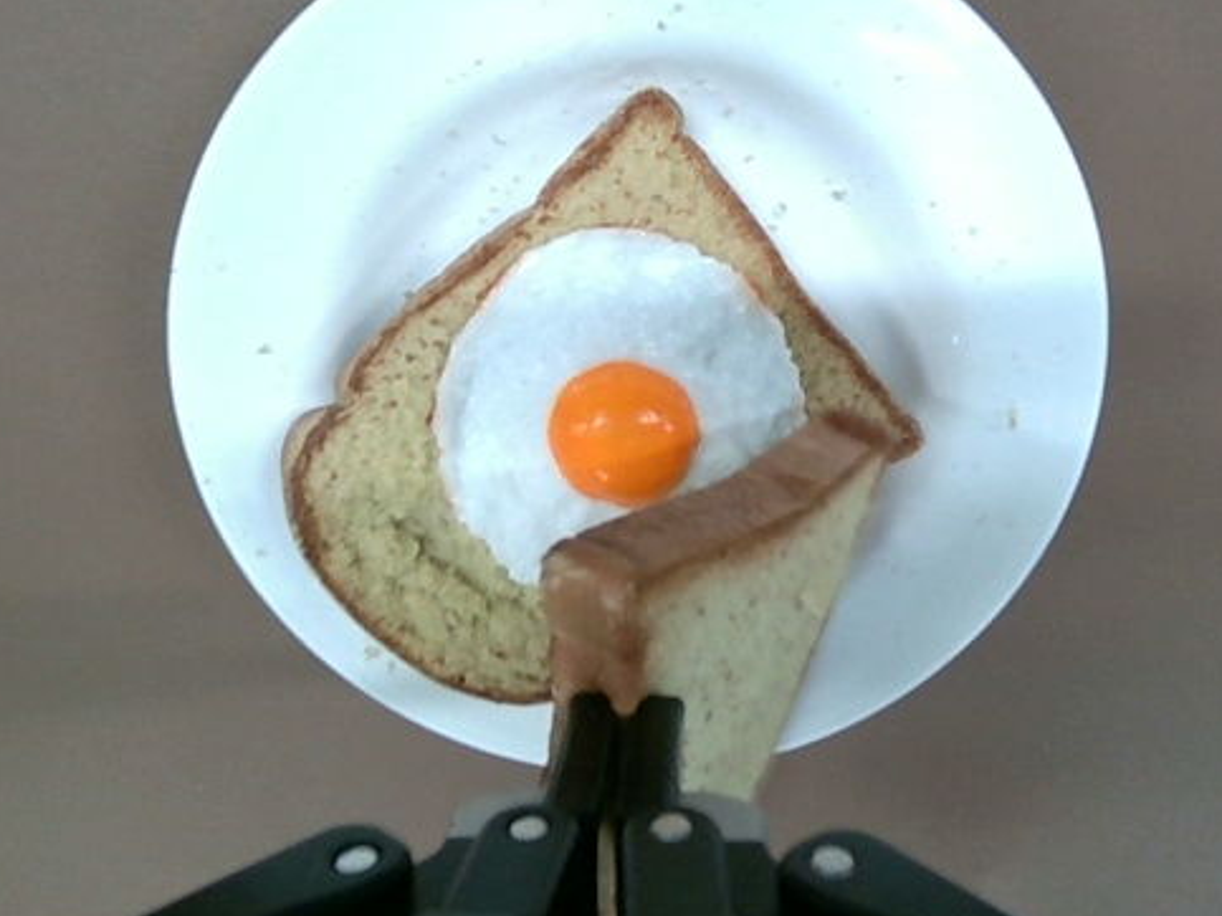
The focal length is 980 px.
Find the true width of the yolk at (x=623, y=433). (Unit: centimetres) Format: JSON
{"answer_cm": 3.4}
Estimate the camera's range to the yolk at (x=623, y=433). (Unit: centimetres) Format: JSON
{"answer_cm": 22.0}
